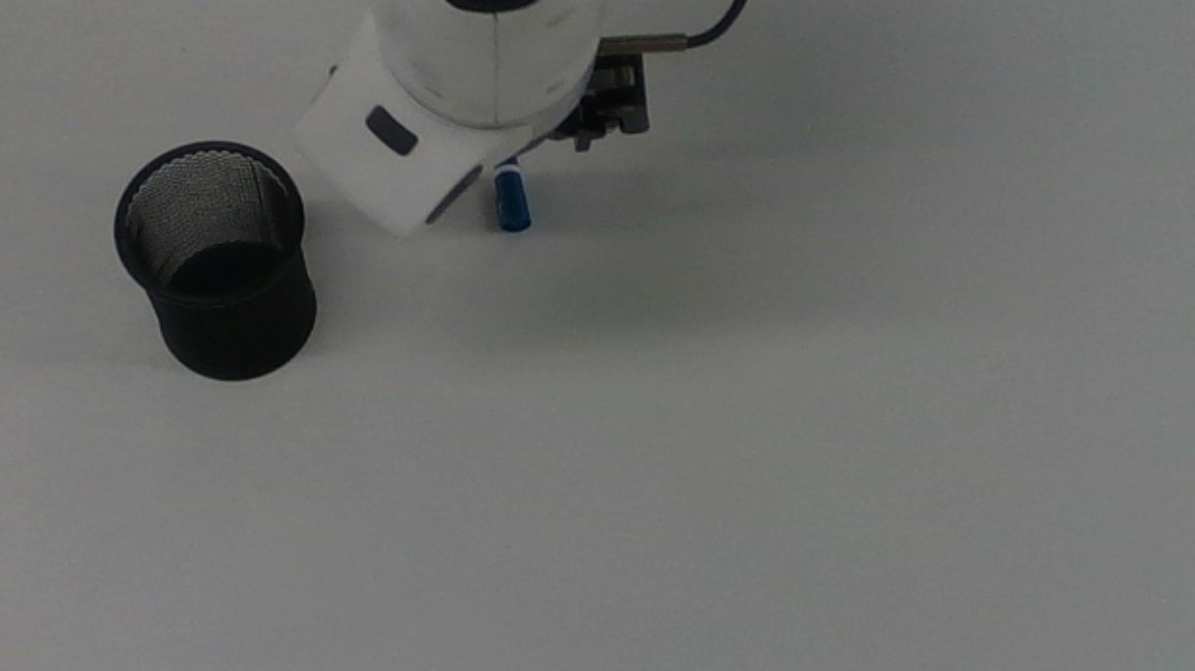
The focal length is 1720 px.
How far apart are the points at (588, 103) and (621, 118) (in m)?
0.033
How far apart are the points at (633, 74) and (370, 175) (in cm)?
16.0
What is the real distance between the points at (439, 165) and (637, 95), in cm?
14.4
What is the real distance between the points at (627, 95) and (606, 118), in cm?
5.2
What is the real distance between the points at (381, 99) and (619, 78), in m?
0.148
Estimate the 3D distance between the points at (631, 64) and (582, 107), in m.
0.060
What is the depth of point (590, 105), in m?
0.830
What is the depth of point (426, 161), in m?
0.668
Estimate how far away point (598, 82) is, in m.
0.779
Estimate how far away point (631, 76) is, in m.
0.778
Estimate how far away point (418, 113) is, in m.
0.665
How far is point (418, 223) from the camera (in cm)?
67.4
